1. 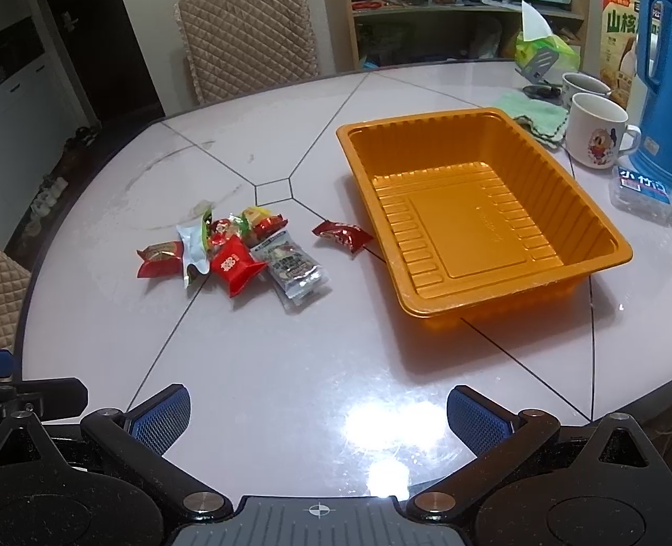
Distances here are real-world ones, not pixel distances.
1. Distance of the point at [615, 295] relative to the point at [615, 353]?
approximately 6.9 cm
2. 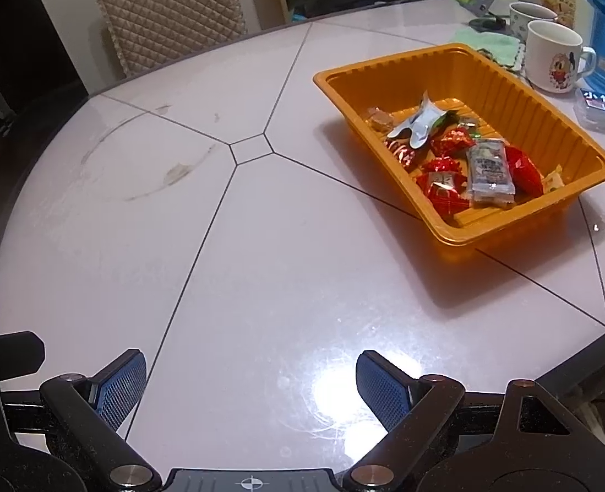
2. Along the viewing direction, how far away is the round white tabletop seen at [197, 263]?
approximately 37.7 cm
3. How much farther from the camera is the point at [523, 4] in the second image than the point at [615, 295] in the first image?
23.1 cm
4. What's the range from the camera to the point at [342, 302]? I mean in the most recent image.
approximately 32.9 cm
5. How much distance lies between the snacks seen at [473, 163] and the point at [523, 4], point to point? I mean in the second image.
approximately 44.1 cm
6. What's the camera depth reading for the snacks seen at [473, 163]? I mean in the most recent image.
approximately 37.5 cm
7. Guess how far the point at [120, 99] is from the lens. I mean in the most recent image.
approximately 64.3 cm
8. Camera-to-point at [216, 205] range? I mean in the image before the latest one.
approximately 48.0 cm
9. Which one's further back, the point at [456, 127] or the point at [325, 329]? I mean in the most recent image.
the point at [456, 127]
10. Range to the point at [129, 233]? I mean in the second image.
approximately 41.7 cm
